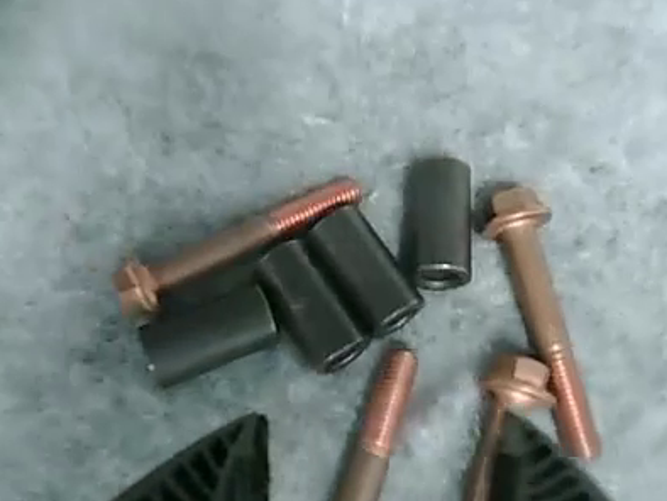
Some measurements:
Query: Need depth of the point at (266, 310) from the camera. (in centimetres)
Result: About 20 centimetres
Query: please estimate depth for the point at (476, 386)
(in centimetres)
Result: About 20 centimetres
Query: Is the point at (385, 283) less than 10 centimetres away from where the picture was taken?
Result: Nope
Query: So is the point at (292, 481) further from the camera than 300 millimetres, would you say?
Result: Nope
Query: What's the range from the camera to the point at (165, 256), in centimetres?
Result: About 21 centimetres
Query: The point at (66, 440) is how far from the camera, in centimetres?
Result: About 19 centimetres
